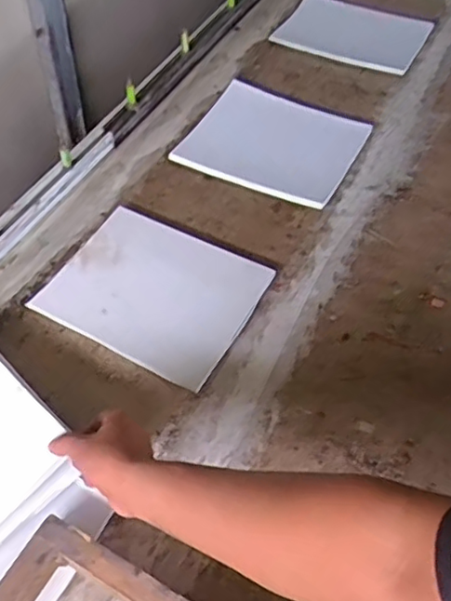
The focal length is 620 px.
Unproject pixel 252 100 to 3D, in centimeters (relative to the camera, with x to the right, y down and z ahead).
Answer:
(4.6, -34.8, 108.7)

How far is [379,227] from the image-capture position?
906mm

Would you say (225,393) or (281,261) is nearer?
(225,393)

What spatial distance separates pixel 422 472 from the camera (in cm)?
69.5

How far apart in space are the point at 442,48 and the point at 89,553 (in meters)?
1.066

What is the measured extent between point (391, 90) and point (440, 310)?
0.457m

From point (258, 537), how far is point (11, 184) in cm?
107.1

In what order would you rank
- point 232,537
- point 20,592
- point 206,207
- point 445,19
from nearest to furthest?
1. point 232,537
2. point 20,592
3. point 206,207
4. point 445,19

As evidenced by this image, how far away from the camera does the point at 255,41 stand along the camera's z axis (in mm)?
1169

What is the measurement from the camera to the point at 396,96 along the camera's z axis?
1080 mm

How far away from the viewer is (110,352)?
2.560ft

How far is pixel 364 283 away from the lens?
2.784ft

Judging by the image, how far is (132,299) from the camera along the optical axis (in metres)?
0.821

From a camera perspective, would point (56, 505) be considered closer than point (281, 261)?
Yes

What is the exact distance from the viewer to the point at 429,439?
2.336 feet

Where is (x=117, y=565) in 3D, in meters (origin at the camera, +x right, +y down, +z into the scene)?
(-0.104, 0.255, 0.582)

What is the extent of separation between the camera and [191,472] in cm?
51.8

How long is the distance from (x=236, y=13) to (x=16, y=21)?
423 millimetres

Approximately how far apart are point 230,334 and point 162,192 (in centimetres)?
28.2

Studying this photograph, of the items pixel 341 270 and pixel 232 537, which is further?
pixel 341 270

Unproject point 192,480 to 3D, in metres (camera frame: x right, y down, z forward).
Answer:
(-0.028, 0.149, 0.506)

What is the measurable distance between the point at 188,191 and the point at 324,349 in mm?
343

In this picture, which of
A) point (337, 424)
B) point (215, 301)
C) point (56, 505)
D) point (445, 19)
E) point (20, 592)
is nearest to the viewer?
point (20, 592)
